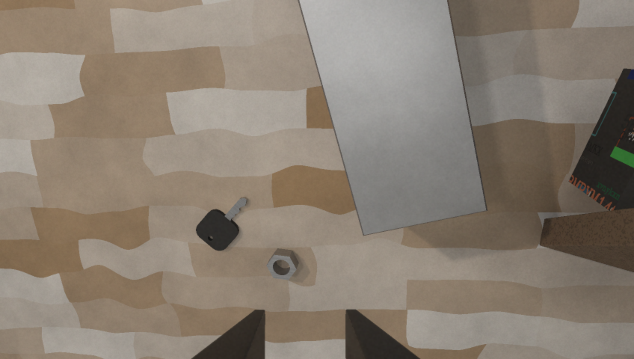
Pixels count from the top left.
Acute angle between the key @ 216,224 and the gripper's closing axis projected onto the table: 49°
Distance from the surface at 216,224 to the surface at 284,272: 6 centimetres
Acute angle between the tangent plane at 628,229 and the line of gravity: 0°
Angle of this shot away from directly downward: 20°
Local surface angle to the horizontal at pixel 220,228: 0°
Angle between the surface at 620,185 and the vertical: 0°
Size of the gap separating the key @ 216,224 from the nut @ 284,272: 3 centimetres
